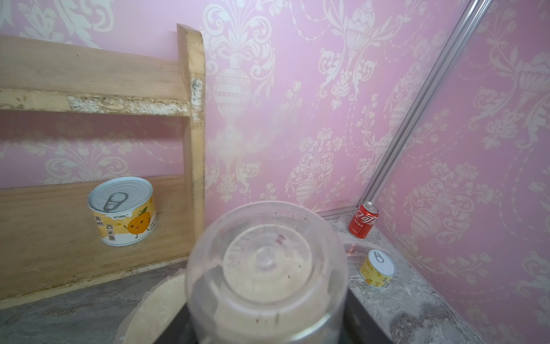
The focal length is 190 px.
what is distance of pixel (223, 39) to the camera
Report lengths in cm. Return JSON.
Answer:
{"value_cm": 35.8}
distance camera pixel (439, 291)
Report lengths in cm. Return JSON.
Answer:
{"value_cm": 61.7}
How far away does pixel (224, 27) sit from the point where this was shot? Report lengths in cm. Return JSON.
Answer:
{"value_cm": 35.0}
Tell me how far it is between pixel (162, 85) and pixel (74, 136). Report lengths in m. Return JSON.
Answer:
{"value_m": 0.292}
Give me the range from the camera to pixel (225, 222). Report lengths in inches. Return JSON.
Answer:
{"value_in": 3.3}
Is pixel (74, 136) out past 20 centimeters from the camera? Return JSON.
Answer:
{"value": true}
